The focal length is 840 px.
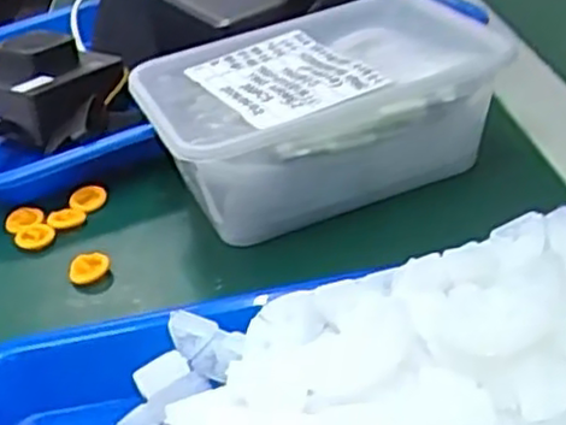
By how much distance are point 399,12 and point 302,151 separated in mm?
127

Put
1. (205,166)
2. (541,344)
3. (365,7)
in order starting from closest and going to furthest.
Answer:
1. (541,344)
2. (205,166)
3. (365,7)

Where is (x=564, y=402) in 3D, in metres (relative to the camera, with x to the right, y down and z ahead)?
(0.075, 0.051, 0.228)

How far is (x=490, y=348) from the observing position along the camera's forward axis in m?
0.233

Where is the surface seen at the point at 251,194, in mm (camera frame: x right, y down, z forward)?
(-14, -8, 380)

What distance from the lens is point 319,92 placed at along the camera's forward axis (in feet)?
1.276

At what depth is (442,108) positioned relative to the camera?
0.393 m

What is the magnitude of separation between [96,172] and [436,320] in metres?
0.261

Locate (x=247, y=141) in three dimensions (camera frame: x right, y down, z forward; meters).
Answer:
(-0.015, -0.030, 0.356)

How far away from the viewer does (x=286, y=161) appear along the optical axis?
1.234ft

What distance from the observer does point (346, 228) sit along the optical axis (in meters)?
0.419

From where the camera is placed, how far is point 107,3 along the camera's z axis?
2.061 ft

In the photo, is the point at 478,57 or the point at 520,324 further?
the point at 478,57

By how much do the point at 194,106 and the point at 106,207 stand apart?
0.075 meters

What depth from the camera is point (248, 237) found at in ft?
1.309

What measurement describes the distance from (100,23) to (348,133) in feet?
1.059

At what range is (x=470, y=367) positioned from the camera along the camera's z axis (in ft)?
0.765

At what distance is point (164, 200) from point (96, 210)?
0.120 ft

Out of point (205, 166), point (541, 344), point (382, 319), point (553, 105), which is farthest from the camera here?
point (553, 105)

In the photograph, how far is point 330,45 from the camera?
43.9 centimetres

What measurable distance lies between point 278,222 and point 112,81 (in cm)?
17.7

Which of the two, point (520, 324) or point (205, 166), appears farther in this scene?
point (205, 166)

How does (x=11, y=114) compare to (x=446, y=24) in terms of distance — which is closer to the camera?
(x=446, y=24)
